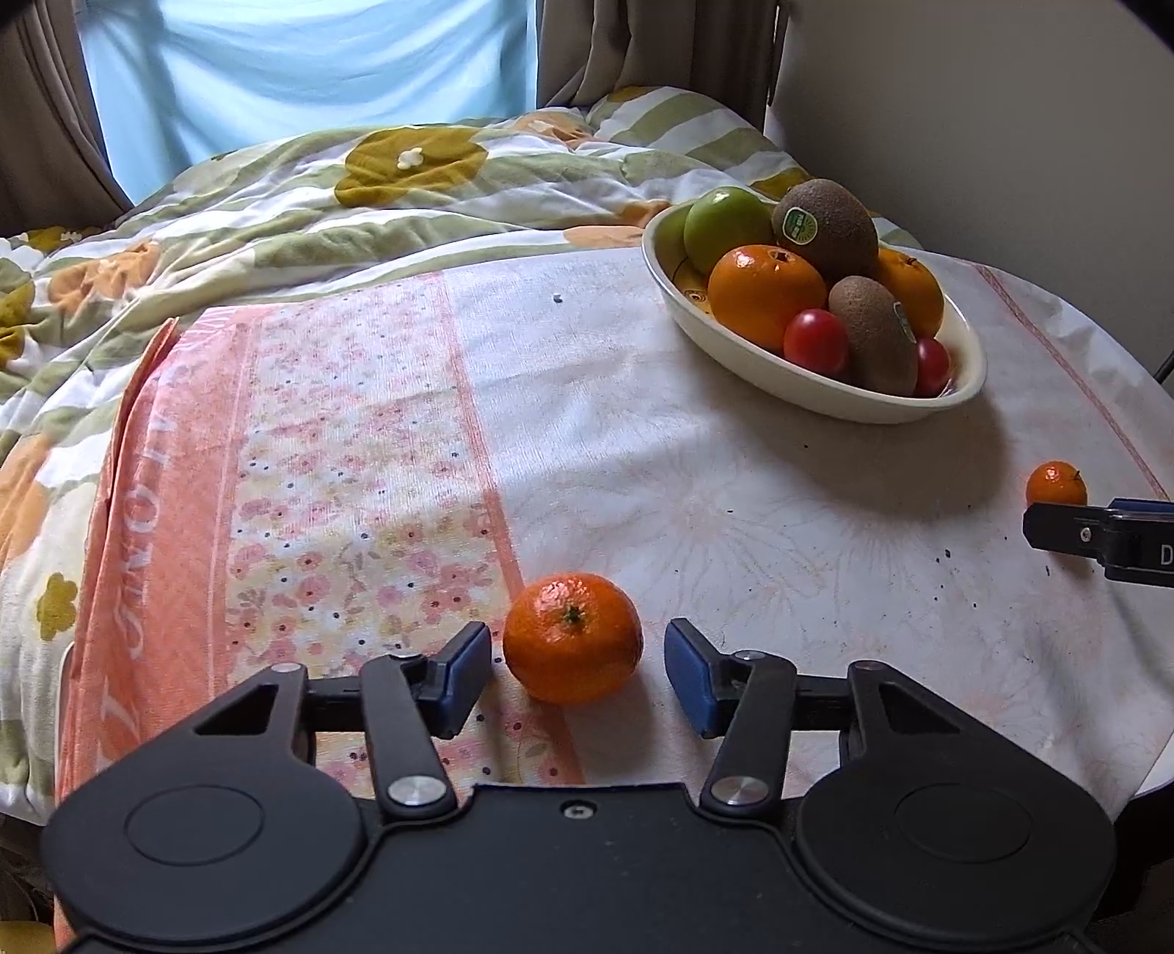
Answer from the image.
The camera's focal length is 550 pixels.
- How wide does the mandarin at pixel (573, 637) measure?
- About 0.039 meters across.
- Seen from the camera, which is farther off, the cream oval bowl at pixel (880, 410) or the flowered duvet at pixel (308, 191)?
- It would be the flowered duvet.
